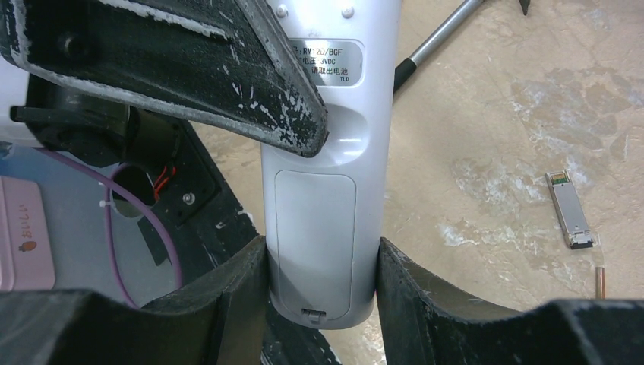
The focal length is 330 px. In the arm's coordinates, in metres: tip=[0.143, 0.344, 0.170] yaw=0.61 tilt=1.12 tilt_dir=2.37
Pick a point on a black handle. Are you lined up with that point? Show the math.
Black handle: pixel (405, 68)
Where the gripper would land, going straight down: (323, 245)
Offset right in the image ≈ 0.028 m
Offset up in the image ≈ 0.169 m
Image right, in the arm's axes = (cos(yaw), sin(yaw)) = (cos(0.61), sin(0.61)) = (0.820, 0.573)
Image up, in the arm's axes = (-sin(yaw), cos(yaw)) = (-0.573, 0.820)
Move = offset right · image right + offset up · image up = 0.028 · (0.820, 0.573) + 0.169 · (-0.573, 0.820) = (-0.074, 0.155) m
New position = tip + move = (0.143, 0.344) + (-0.074, 0.155) = (0.069, 0.499) m
Length of the move = √((-0.074)² + 0.155²) = 0.172 m
Lined up (within 0.02 m)? 0.172 ≥ 0.02, so no
